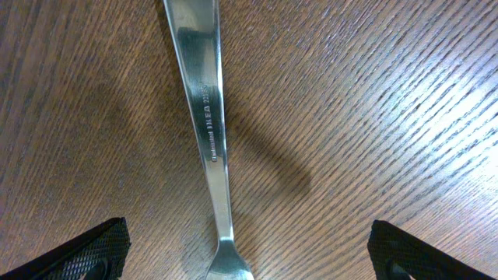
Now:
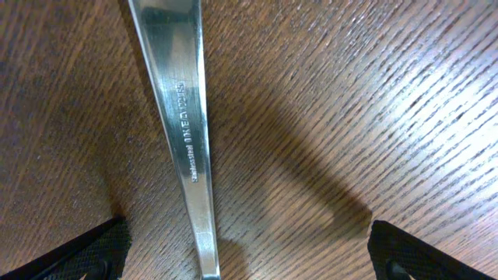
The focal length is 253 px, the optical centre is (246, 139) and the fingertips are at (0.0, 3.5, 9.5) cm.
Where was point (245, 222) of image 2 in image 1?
[254, 197]
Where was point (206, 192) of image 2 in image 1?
[223, 170]
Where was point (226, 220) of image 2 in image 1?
[238, 196]
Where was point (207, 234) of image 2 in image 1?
[223, 208]
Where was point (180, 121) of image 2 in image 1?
[204, 113]
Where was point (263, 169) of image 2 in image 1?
[266, 152]
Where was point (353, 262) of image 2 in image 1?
[345, 233]
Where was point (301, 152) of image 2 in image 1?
[296, 136]
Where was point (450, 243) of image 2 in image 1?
[425, 214]
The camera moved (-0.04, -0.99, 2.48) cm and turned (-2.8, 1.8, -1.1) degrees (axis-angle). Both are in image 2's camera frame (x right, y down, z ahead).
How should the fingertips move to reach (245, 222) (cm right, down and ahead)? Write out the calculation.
Match in image 1: (254, 197)
Lens distortion: small
Without the rotation = (254, 197) rotated by (2.8, -1.8, 1.1) degrees = (245, 184)
Disparity in y = 184 - 222 = -38 px
Pixels from centre = 184 - 139 = 45 px
Depth = (focal length * move down - pixels from centre * move ahead) / disparity = (253 * (-0.99) - 45 * 2.48) / (-38) = (-250.47 - 111.6) / (-38) = -362.07 / (-38) = 9.5 cm
Right of the camera = (x - centre x) * depth / focal length = (245 - 246) * 9.5 / 253 = 0.0 cm
Down from the camera = (y - centre y) * depth / focal length = (222 - 139) * 9.5 / 253 = 3.1 cm
From the fingertips = (right, down, depth) - fingertips = (0.0, 3.1, 9.5) - (0.0, 3.5, 9.5) = (0.0, -0.4, 0.0) cm
Between the fingers? yes
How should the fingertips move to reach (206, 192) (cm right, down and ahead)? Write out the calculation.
Match in image 1: (223, 170)
Lens distortion: small
Without the rotation = (223, 170) rotated by (2.8, -1.8, 1.1) degrees = (215, 157)
Disparity in y = 157 - 192 = -35 px
Pixels from centre = 157 - 139 = 18 px
Depth = (focal length * move down - pixels from centre * move ahead) / disparity = (253 * (-0.99) - 18 * 2.48) / (-35) = (-250.47 - 44.64) / (-35) = -295.11 / (-35) = 8.4 cm
Right of the camera = (x - centre x) * depth / focal length = (206 - 246) * 8.4 / 253 = -1.3 cm
Down from the camera = (y - centre y) * depth / focal length = (192 - 139) * 8.4 / 253 = 1.8 cm
From the fingertips = (right, down, depth) - fingertips = (-1.3, 1.8, 8.4) - (0.0, 3.5, 9.5) = (-1.3, -1.7, -1.1) cm
Between the fingers? no
